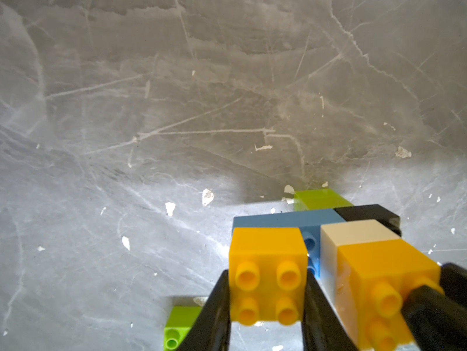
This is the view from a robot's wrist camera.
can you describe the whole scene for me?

a few plastic building bricks in yellow, white, blue, black and green sit on a grey surface with pale cracks and marks. dark gripper fingers reach in from the bottom, around a yellow brick. most of the bricks are grouped together, with a green one off on its own to the left.

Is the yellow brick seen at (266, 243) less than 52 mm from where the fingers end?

yes

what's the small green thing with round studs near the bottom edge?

a toy building brick

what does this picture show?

it shows a close-up of a dark gripper by some colourful toy building bricks on a marked grey surface.

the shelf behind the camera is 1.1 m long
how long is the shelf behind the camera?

the shelf is 1.1 m long.

